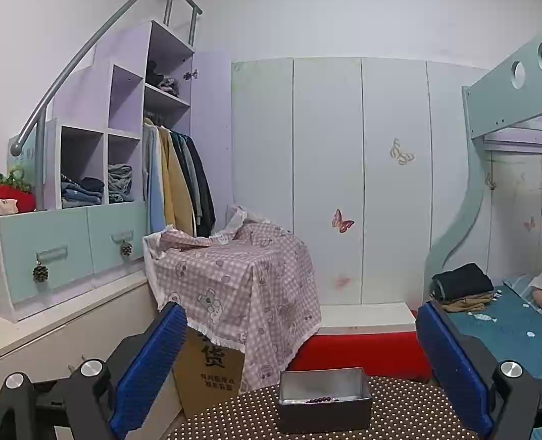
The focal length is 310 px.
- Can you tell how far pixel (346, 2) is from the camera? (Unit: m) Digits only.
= 1.62
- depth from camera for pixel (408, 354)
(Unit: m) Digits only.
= 1.38
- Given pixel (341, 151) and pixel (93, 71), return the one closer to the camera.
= pixel (93, 71)
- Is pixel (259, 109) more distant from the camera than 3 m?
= no
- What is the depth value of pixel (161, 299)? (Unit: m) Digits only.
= 1.13
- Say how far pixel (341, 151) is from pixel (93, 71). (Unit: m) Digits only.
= 1.35
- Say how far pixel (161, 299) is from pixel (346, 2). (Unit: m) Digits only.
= 1.98
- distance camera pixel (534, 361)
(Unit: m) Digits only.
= 0.77
